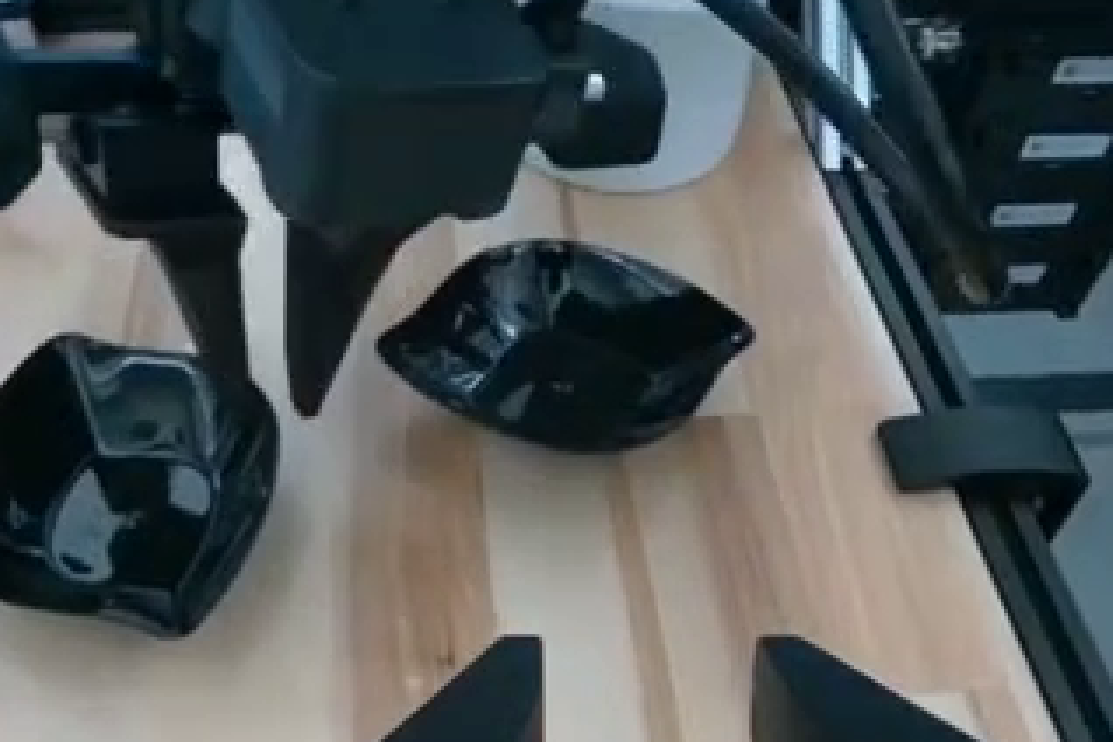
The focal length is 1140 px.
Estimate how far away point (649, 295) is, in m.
0.35
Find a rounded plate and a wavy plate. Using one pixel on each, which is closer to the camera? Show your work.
Rounded plate: at (110, 488), depth ≈ 30.7 cm
Wavy plate: at (565, 351), depth ≈ 34.1 cm
Depths: 30.7 < 34.1
Answer: rounded plate
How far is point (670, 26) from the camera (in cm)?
37.5
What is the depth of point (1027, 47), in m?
0.53
